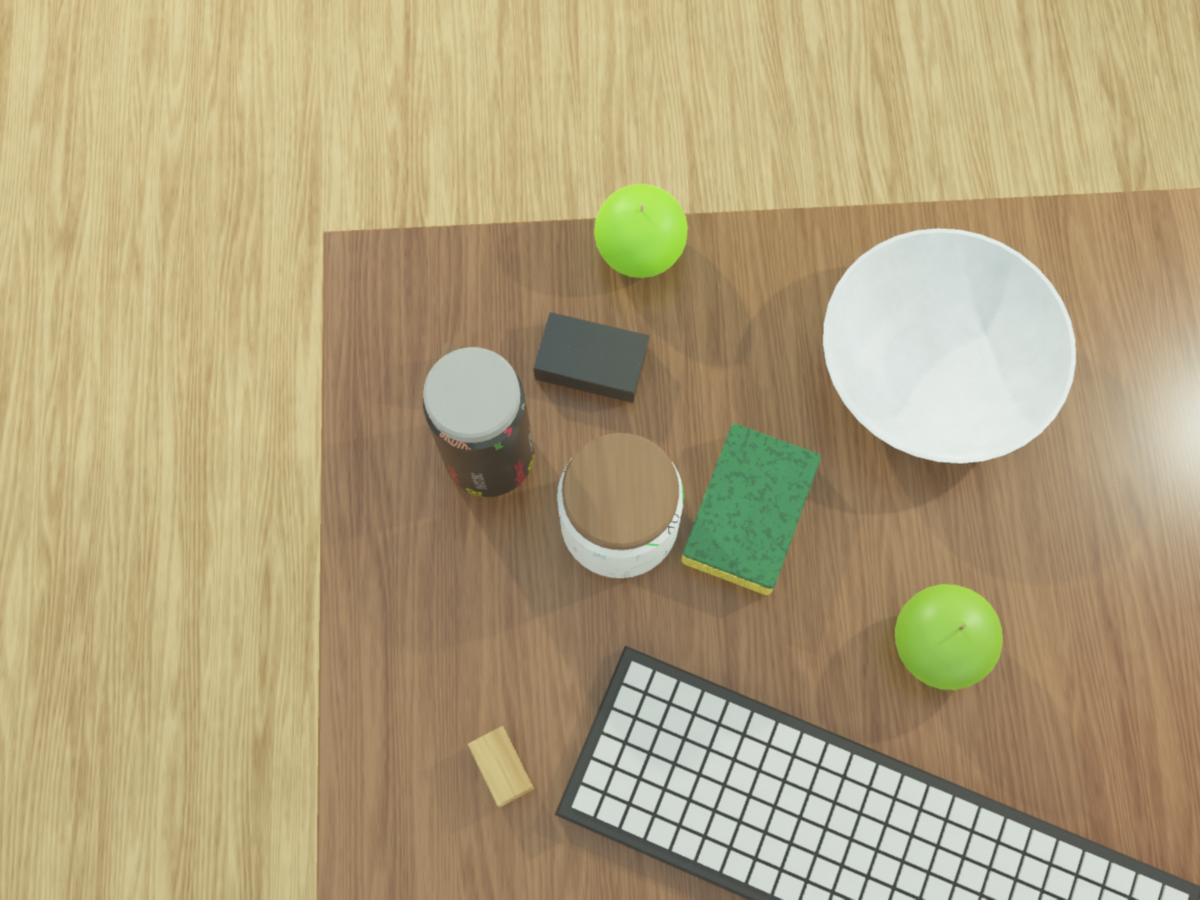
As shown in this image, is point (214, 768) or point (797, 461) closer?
point (797, 461)

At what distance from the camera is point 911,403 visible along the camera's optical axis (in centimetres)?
104.5

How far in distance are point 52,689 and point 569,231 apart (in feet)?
3.36

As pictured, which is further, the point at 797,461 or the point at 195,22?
the point at 195,22

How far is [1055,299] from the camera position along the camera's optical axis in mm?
1016

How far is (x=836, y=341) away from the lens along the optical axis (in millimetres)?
1030

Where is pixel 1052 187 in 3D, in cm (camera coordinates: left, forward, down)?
(-64.2, 190.2, -37.2)

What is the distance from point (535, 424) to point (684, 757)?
0.28m

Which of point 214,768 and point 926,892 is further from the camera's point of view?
point 214,768

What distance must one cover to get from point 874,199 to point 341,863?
128.3 cm

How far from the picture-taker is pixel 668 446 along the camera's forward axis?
1.04 meters

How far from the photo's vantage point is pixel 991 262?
1.04 m

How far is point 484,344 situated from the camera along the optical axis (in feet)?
3.50

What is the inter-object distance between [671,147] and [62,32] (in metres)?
0.92

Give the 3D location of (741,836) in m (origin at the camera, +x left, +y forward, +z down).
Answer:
(-0.099, 0.937, 0.270)

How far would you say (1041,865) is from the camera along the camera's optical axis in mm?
930

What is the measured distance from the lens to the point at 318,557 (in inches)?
68.86
